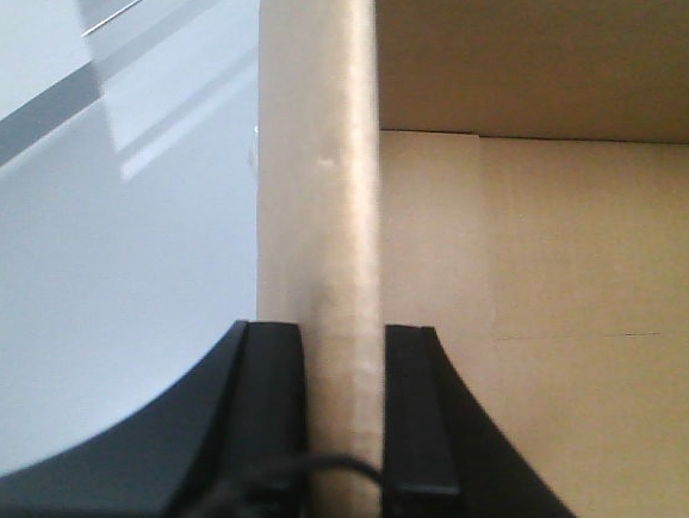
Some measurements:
range to the box @ (553, 275): 350mm
lens-to-pixel (256, 377) distance: 93mm
point-to-point distance the box @ (553, 275)–pixel (349, 296): 281mm
nearer item, pixel (349, 296) vs pixel (439, 239): pixel (349, 296)
proximity winner pixel (420, 103) vs pixel (628, 242): pixel (420, 103)
pixel (448, 156) camera distance: 363mm
